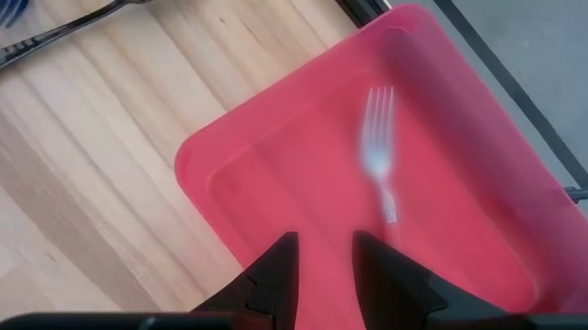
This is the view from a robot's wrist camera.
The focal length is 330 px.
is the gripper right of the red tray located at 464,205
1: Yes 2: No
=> 2
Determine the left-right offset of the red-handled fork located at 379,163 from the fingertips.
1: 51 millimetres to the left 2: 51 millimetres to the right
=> 2
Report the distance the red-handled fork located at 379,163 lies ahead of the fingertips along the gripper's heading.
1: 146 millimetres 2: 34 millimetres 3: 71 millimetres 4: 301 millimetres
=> 1
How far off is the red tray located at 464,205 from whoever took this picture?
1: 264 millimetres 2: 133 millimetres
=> 1
